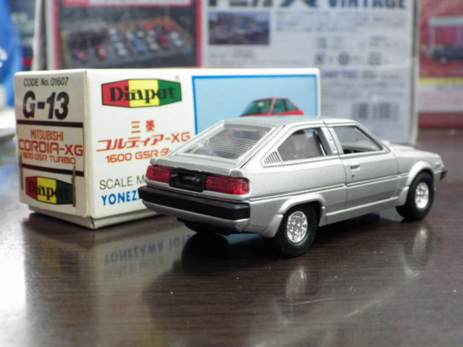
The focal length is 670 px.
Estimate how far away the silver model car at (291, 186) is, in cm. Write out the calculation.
Endpoints: (139, 188), (435, 186)
Actual span ≈ 9.1 cm
Apparent span = √((435 − 139)² + (188 − 186)²) = 296 px
Depth = focal length × actual span ÷ apparent span = 670 × 9.1 ÷ 296 = 20.6 cm
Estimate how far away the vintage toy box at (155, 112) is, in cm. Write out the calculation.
Endpoints: (15, 120), (319, 114)
Actual span ≈ 12.0 cm
Apparent span = √((319 − 15)² + (120 − 114)²) = 304 px
Depth = focal length × actual span ÷ apparent span = 670 × 12.0 ÷ 304 = 26.4 cm
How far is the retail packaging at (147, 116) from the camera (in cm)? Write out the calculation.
Endpoints: (15, 113), (320, 113)
Actual span ≈ 12.1 cm
Apparent span = 320 − 15 = 305 px
Depth = focal length × actual span ÷ apparent span = 670 × 12.1 ÷ 305 = 26.6 cm
